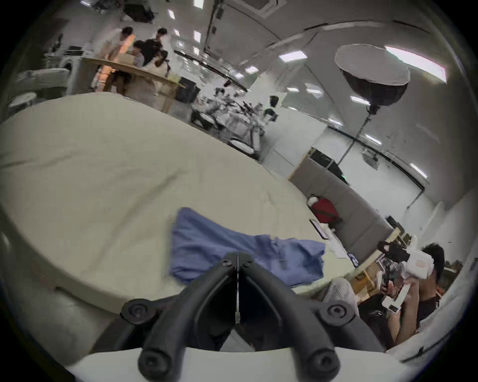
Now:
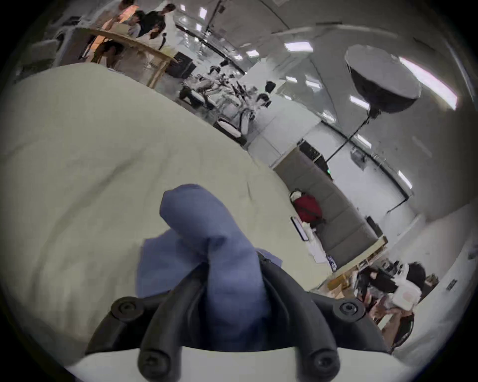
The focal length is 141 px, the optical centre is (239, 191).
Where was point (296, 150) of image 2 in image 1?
[307, 158]
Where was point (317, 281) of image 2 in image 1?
[339, 273]
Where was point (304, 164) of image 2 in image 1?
[316, 170]
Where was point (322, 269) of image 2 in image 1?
[344, 263]
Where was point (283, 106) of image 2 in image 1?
[289, 117]
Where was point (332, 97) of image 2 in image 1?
[335, 100]
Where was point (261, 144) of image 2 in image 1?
[274, 158]
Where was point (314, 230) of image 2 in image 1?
[332, 230]
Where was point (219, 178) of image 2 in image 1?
[244, 188]
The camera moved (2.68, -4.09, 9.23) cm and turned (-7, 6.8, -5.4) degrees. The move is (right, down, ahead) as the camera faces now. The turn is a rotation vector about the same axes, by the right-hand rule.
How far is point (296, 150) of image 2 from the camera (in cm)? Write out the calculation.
In image 1: (307, 158)
Lens distortion: too large to triangulate
Depth by eye ≈ 131.3 cm
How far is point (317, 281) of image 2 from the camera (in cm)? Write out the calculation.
In image 1: (339, 273)
Lens distortion: too large to triangulate
Depth by eye ≈ 47.0 cm
